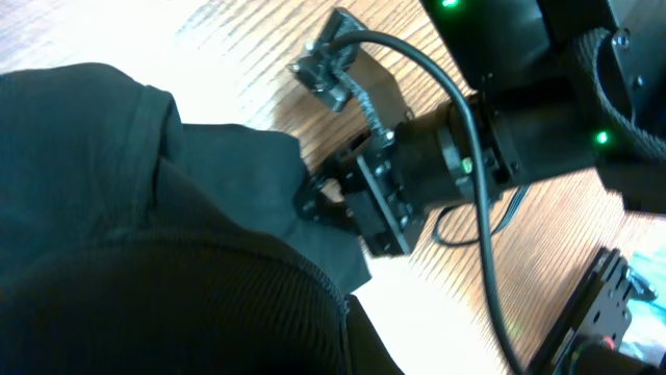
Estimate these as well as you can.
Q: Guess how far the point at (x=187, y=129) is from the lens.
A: Maybe 24.7 centimeters.
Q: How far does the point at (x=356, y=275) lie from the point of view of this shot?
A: 29.3 centimeters from the camera.
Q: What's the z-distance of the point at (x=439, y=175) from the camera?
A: The point at (x=439, y=175) sits about 17.7 centimeters away.
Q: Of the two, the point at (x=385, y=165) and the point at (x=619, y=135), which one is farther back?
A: That would be the point at (x=385, y=165).
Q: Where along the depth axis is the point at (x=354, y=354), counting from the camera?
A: It's 6.1 centimeters away.
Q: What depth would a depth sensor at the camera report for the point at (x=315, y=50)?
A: It's roughly 18.6 centimeters from the lens.
